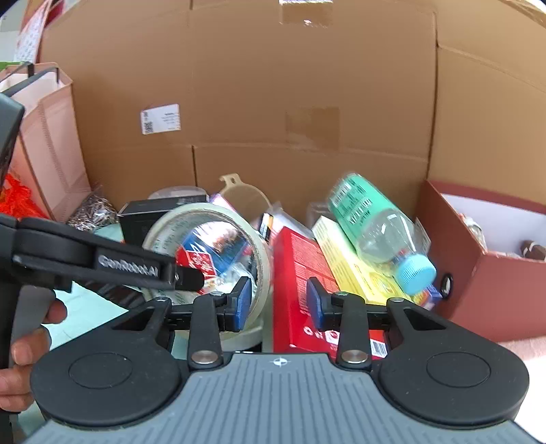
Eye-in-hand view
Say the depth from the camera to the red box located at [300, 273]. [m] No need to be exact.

0.19 m

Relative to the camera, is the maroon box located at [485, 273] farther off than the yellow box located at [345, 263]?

No

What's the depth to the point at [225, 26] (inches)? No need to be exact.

10 in

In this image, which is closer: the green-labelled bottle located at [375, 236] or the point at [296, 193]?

The green-labelled bottle located at [375, 236]

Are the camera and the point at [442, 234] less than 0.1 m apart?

No

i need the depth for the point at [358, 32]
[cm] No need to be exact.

24 cm

